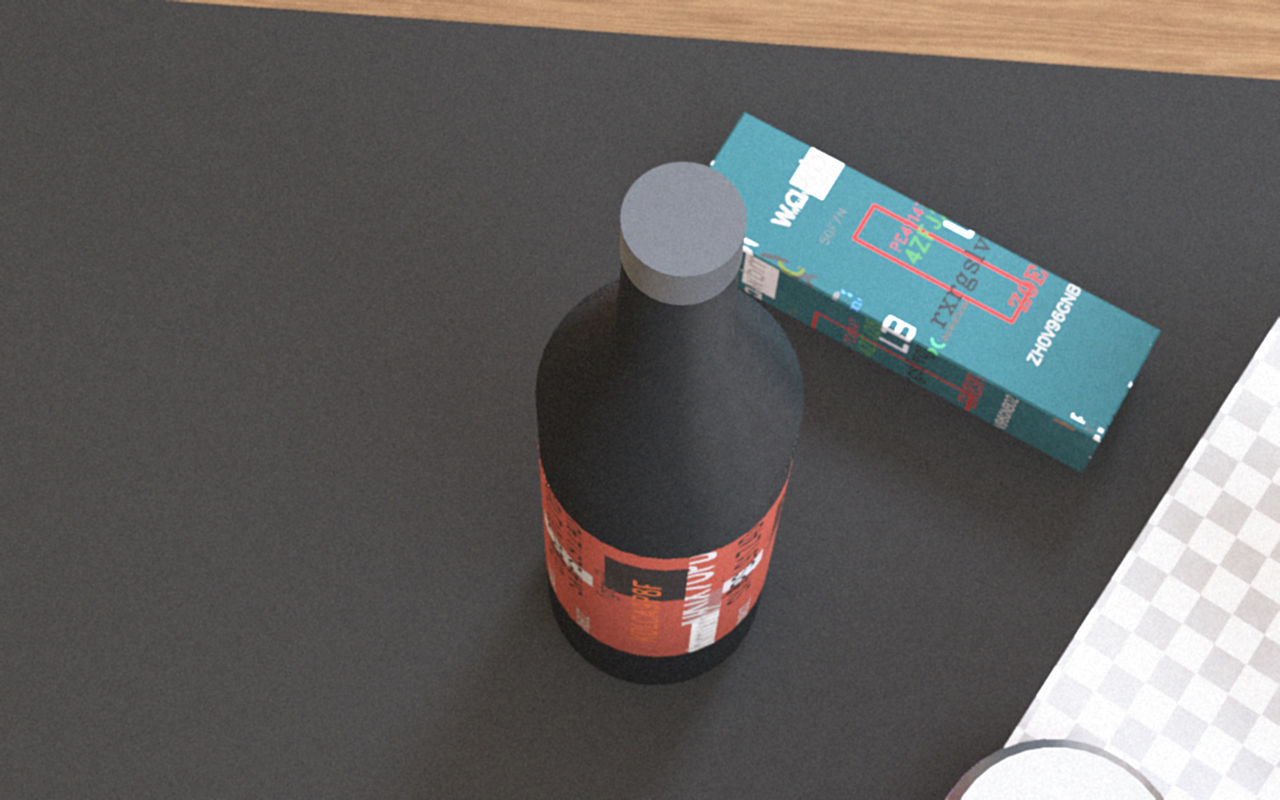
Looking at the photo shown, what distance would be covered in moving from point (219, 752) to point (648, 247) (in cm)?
33.7

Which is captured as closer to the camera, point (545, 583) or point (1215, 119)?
point (545, 583)

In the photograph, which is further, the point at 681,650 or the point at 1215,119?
the point at 1215,119

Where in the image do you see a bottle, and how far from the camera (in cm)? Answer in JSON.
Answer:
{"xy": [666, 440], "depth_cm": 63.1}

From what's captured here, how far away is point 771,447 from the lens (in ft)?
2.141

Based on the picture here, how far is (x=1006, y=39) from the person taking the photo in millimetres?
1830

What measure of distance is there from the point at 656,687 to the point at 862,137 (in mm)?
230

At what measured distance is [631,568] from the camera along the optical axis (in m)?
0.701

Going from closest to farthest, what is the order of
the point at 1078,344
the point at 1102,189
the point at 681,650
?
the point at 681,650 → the point at 1078,344 → the point at 1102,189

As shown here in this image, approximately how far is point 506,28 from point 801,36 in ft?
3.067

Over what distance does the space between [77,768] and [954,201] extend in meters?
0.382

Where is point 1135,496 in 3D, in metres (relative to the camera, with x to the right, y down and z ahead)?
(0.179, 0.035, 0.856)

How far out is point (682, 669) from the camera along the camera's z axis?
2.663 feet

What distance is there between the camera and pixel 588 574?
2.390ft

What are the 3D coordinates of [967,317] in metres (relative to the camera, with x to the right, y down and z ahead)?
(0.117, -0.029, 0.843)

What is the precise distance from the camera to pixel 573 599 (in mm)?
771

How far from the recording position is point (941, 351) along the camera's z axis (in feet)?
2.749

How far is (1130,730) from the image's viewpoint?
2.704 feet
